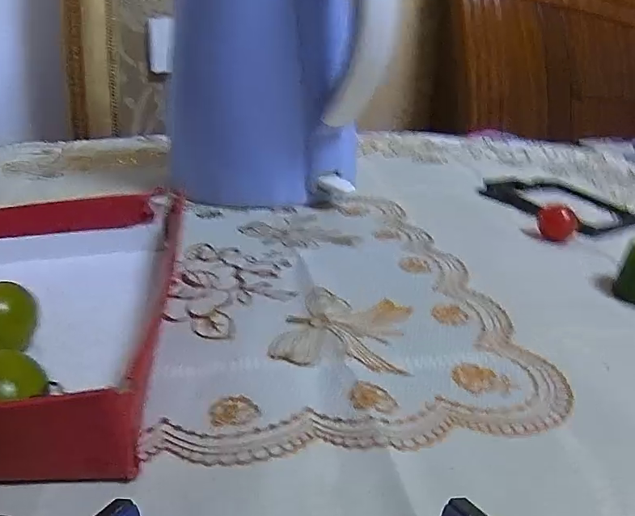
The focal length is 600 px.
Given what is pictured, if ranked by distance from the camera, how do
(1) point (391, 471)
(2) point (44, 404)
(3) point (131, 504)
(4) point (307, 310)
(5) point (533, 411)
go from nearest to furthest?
(3) point (131, 504) < (2) point (44, 404) < (1) point (391, 471) < (5) point (533, 411) < (4) point (307, 310)

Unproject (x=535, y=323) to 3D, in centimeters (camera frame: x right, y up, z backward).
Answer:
(10.7, -3.0, -28.3)

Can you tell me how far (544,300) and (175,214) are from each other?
199 millimetres

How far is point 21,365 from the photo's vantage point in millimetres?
181

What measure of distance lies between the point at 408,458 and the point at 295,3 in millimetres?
313

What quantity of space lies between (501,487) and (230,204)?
11.80 inches

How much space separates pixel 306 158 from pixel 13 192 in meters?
0.256

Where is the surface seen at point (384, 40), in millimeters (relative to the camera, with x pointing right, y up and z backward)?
(42, 139, -365)

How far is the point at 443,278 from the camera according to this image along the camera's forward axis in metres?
0.323

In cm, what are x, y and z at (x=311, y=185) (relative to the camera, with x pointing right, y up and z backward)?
(-0.4, 5.2, -43.2)

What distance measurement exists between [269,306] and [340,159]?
18.3 cm

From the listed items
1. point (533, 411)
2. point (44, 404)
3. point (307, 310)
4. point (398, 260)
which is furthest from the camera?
point (398, 260)

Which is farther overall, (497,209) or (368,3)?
(497,209)

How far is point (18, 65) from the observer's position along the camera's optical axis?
2.930 feet

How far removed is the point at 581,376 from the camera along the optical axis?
240 mm

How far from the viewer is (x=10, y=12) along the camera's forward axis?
2.813ft

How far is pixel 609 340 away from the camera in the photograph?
0.887 feet

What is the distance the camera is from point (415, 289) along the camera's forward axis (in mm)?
311

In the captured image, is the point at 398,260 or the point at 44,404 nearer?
the point at 44,404

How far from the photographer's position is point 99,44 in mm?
844

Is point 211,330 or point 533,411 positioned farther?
point 211,330

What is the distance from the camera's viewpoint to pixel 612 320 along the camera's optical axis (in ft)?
0.956

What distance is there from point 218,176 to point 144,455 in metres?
0.269
